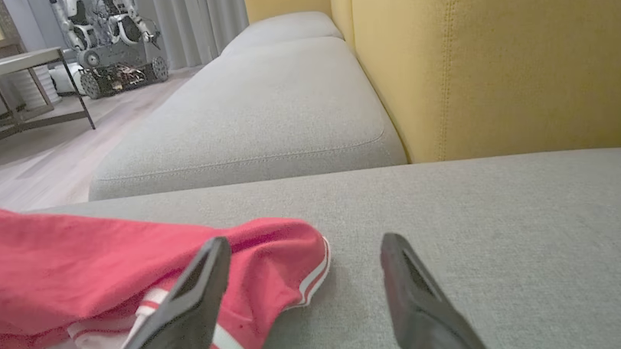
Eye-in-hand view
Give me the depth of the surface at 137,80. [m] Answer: 3.184 m.
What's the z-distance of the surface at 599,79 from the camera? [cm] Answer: About 49.7 cm.
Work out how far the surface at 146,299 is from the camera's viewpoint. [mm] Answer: The camera is 198 mm from the surface at 146,299.
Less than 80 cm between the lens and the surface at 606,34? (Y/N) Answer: Y
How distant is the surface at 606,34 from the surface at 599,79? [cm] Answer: They're about 5.5 cm apart.
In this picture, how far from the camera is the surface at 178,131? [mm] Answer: About 700 mm.
